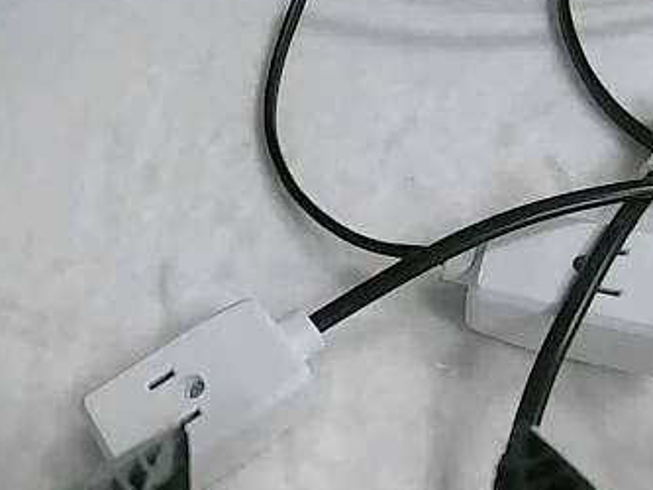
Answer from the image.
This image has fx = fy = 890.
**Is the surface at (630, 132) nearer the camera than the white socket at (204, 383), or is it the reverse?**
the white socket at (204, 383)

**how far apart the surface at (271, 449) and the white socket at (204, 383)**
0.023 meters

**What distance separates the surface at (375, 89) from the camera?**
0.237 meters

**How far from the surface at (552, 222) is the surface at (353, 414)?**
0.059 meters

